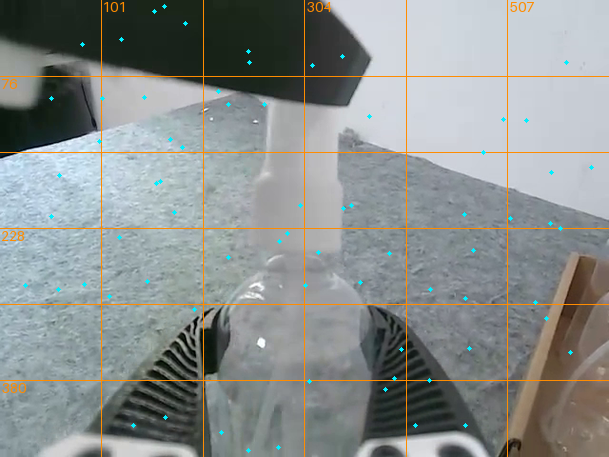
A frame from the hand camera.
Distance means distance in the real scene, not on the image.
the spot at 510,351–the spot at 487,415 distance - 2.1 inches
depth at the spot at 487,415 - 9.9 inches
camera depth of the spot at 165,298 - 12.1 inches
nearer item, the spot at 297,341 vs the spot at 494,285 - The spot at 297,341
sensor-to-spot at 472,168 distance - 19.4 inches
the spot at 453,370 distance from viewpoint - 11.0 inches
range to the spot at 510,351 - 11.3 inches
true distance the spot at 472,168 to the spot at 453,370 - 11.1 inches
